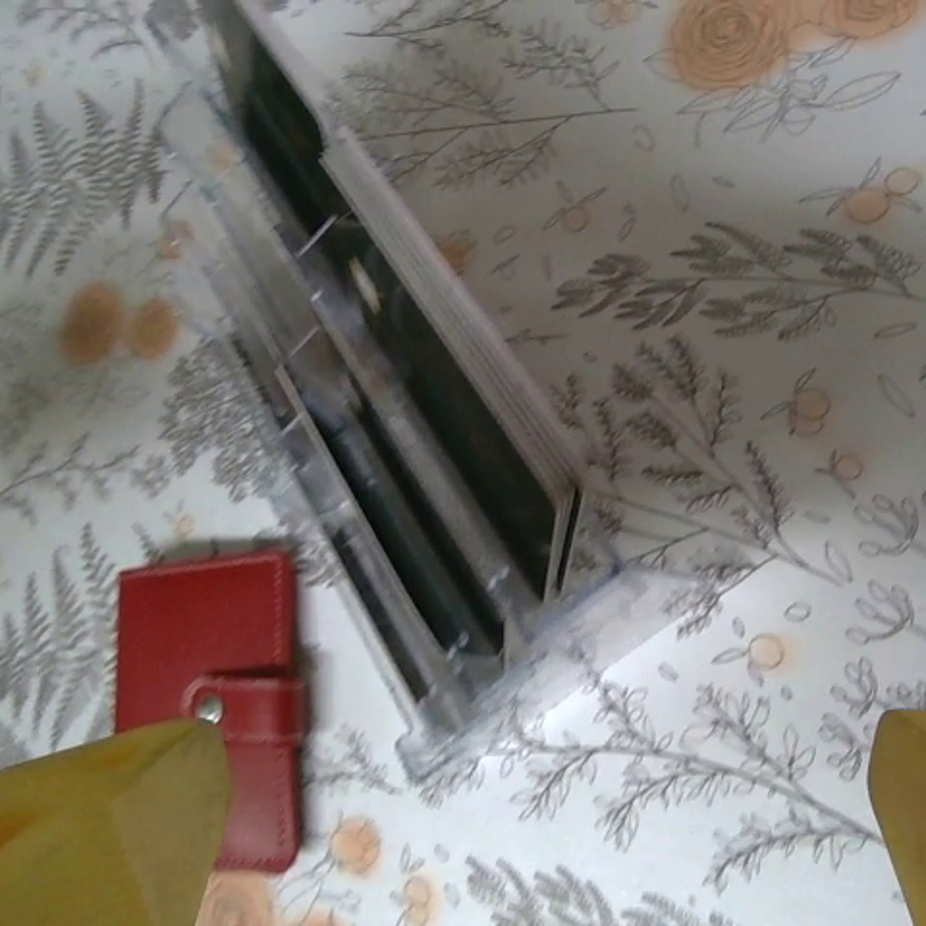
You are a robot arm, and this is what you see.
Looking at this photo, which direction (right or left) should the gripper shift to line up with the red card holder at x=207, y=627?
left
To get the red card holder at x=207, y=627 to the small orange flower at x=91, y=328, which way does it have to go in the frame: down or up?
up
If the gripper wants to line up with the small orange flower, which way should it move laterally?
left
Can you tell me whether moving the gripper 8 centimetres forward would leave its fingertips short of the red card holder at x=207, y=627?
Yes
